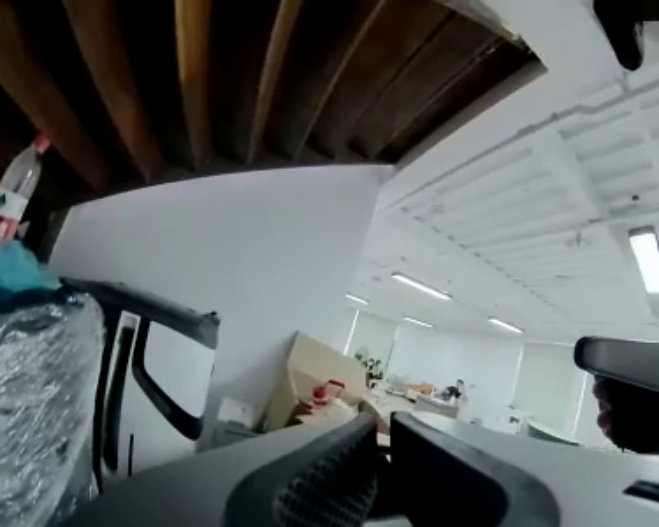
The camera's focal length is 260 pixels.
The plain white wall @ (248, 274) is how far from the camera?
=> 154 cm
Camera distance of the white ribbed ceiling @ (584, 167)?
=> 123 cm
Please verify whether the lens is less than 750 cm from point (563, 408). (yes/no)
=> Yes
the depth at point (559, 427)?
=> 354 cm
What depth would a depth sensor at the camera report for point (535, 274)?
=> 277 cm
